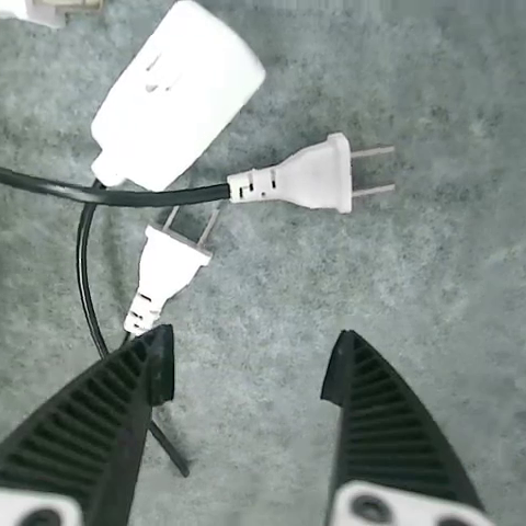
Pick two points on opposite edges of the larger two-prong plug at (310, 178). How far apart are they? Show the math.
Physical size ≈ 2.0 cm
Opposite edges: (308, 207), (314, 145)
Apparent size = √((314 - 308)² + (207 - 145)²) = 62 px
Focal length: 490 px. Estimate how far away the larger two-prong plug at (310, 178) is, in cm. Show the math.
Depth = focal length · physical size / apparent size = 490 · 2.0 / 62 = 15.8 cm
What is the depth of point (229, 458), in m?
0.201
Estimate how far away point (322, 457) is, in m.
0.198
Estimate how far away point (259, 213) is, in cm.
17.4
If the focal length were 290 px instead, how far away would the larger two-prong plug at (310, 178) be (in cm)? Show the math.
Depth = focal length · physical size / apparent size = 290 · 2.0 / 62 = 9.4 cm
